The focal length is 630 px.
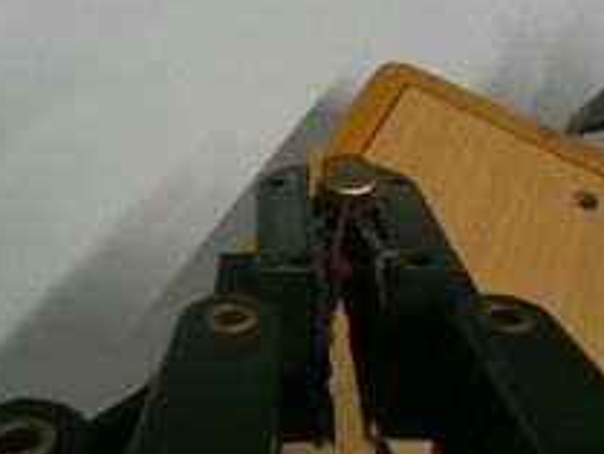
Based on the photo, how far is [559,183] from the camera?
0.488 ft

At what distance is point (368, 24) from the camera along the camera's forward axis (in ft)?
0.68

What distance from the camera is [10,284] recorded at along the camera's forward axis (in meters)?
0.12

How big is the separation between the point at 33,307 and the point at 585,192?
0.12 meters

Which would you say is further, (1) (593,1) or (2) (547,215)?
(1) (593,1)

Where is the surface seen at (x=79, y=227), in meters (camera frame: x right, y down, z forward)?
(-0.047, 0.000, 0.130)

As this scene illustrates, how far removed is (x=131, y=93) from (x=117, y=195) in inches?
1.15

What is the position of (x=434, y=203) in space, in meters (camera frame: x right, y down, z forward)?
(0.029, -0.005, 0.138)

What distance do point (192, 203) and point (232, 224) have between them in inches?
0.42

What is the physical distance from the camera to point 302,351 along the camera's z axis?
0.07 meters

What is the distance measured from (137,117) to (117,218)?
1.12 inches

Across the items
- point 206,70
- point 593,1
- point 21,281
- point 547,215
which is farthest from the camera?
point 593,1

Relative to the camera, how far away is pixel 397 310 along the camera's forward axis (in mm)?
70

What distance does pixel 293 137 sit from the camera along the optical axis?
16.8 centimetres

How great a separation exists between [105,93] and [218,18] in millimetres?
46

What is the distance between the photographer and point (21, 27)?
14.6 centimetres

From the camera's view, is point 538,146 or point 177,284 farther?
point 538,146

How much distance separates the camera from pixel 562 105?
232 mm

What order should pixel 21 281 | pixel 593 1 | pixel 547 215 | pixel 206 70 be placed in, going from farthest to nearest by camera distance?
pixel 593 1
pixel 206 70
pixel 547 215
pixel 21 281

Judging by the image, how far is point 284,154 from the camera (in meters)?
0.16

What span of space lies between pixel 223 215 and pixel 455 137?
2.33 inches

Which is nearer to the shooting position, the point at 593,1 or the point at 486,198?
the point at 486,198

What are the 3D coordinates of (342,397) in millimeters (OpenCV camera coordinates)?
(6, 28, 105)
